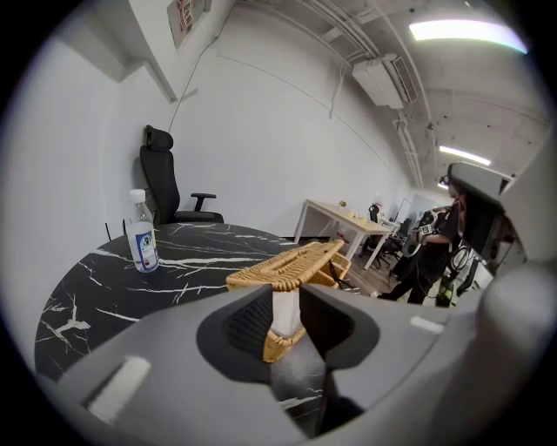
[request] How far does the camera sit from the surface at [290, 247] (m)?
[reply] 0.50 metres
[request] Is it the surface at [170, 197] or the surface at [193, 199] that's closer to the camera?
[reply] the surface at [170, 197]
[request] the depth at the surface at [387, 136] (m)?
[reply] 2.26 metres
